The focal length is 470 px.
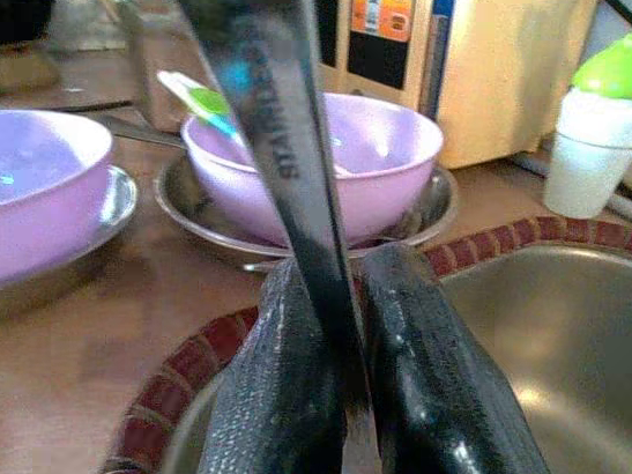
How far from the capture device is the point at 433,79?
304 mm

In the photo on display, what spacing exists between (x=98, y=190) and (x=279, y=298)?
0.164 m

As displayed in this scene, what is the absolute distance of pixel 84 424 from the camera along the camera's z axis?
6.56 inches

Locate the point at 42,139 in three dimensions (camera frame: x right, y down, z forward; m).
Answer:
(-0.159, -0.057, 0.265)

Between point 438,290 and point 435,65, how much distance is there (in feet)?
0.859

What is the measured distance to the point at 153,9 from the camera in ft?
1.165

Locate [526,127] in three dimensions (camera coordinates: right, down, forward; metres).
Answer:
(0.158, -0.082, 0.350)

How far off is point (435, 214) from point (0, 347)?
220 mm

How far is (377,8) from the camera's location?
32.8 cm

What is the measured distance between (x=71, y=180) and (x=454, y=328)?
17.2 centimetres

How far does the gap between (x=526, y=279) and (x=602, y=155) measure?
8.8 centimetres

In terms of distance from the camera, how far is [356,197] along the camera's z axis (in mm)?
214

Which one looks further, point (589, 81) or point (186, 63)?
point (186, 63)

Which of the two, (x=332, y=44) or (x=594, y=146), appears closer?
(x=594, y=146)

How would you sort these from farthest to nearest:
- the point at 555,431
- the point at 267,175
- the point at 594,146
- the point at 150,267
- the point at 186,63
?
the point at 186,63
the point at 555,431
the point at 594,146
the point at 150,267
the point at 267,175

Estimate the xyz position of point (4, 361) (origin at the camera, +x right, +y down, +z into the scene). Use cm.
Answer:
(-13.0, 5.2, 19.0)

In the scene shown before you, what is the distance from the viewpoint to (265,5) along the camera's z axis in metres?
0.044

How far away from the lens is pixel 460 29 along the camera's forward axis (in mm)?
278

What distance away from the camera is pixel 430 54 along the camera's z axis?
29.9cm

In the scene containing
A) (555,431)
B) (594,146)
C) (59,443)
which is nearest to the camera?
(59,443)

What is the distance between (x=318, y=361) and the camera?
2.46 inches

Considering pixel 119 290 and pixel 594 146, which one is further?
pixel 594 146

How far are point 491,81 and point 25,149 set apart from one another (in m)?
0.290
